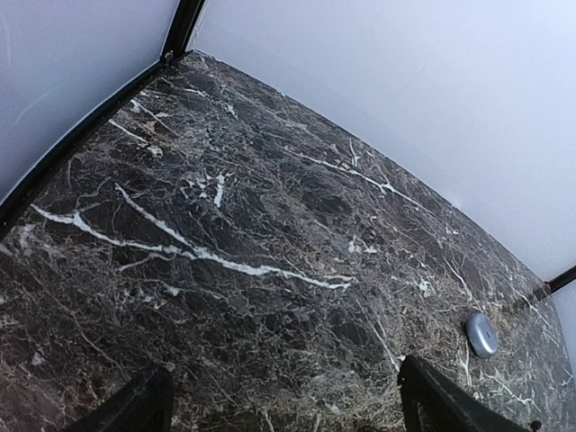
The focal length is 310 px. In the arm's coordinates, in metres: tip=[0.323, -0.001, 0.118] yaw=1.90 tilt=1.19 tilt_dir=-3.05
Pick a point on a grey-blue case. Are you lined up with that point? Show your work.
Grey-blue case: at (483, 336)
Spot straight below the gripper: (201, 404)
Error right in the picture ≈ 0.333 m
Error up in the picture ≈ 0.069 m
Picture right, in the arm's axes = (cos(yaw), sin(yaw)) = (cos(1.90), sin(1.90)) = (-0.323, 0.946)
Picture up, in the arm's axes = (-sin(yaw), cos(yaw)) = (-0.946, -0.323)
Move = error right · picture right + error up · picture up = 0.333 · (-0.323, 0.946) + 0.069 · (-0.946, -0.323) = (-0.173, 0.293) m
Target = tip + move = (0.323, -0.001) + (-0.173, 0.293) = (0.150, 0.292) m
Distance to move = √((-0.173)² + 0.293²) = 0.340 m
Lined up (within 0.02 m)? 0.340 ≥ 0.02, so no
